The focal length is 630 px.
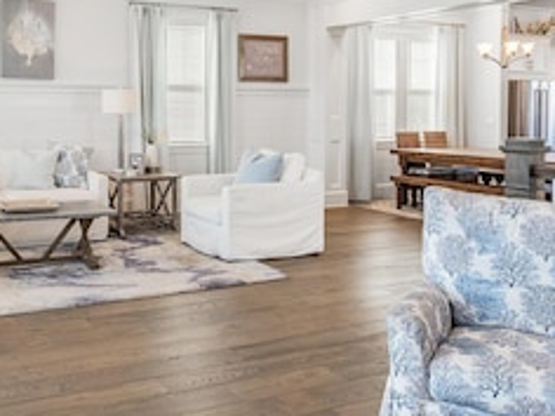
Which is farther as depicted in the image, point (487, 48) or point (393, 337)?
point (487, 48)

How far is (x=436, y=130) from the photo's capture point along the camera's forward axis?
9.72 meters

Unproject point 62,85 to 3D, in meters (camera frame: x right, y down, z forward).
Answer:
(-2.31, -1.31, 6.40)

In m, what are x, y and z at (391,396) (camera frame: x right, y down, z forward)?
(0.37, 0.65, 2.58)

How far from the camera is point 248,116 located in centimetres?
796

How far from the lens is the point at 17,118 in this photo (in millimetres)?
6179

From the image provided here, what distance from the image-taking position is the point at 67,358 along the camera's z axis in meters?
3.20

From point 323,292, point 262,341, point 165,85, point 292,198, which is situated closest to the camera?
point 262,341

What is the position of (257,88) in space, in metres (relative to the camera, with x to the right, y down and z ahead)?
(-0.28, -1.52, 7.95)

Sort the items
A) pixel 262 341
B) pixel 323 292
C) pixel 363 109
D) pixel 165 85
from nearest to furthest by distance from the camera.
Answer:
pixel 262 341 < pixel 323 292 < pixel 165 85 < pixel 363 109

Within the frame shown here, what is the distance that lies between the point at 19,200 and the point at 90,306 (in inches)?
52.0

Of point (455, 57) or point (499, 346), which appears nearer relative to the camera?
point (499, 346)

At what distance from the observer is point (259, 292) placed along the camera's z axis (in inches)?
180

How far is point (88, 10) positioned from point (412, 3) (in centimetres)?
340

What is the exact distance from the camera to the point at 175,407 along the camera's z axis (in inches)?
112

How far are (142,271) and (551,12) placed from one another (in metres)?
7.94

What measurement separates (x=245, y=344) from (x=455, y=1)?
4.20m

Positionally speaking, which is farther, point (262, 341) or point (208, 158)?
point (208, 158)

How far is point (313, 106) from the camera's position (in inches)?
327

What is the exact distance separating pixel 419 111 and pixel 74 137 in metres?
5.18

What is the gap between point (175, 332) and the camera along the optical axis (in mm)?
3689

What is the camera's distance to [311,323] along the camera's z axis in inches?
159

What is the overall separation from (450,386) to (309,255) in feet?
10.8
